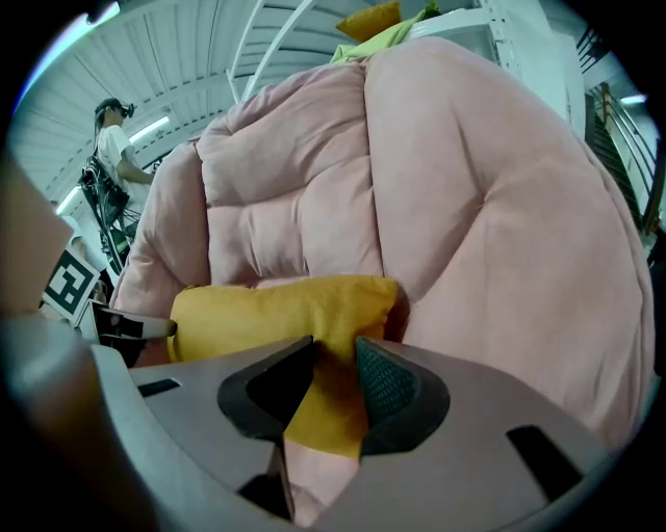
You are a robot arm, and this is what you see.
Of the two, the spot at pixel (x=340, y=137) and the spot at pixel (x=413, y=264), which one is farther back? spot at pixel (x=340, y=137)
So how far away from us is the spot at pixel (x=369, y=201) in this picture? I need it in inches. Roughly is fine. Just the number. 7
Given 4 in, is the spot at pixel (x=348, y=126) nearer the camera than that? no
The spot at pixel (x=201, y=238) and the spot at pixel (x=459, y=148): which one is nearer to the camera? spot at pixel (x=459, y=148)
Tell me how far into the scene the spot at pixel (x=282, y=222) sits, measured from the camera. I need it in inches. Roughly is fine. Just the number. 9
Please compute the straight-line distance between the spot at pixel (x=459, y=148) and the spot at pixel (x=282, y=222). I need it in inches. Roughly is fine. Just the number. 9
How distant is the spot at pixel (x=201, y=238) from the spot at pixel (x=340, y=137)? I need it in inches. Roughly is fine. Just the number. 12
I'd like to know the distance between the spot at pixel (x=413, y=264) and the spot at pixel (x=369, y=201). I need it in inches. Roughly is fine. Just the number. 4
